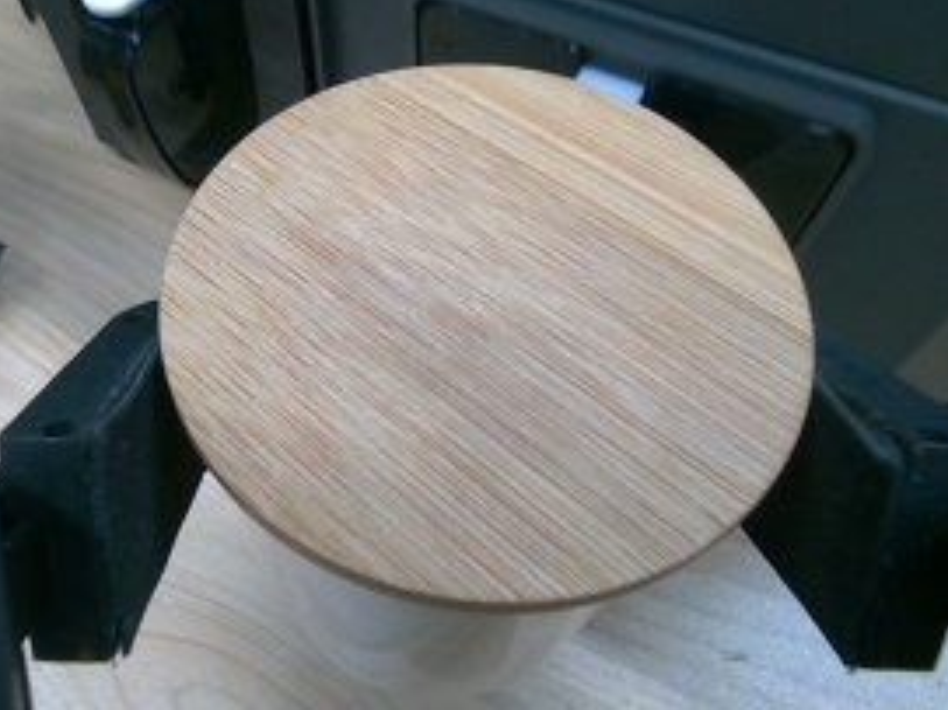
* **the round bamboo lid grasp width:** 6.3 cm
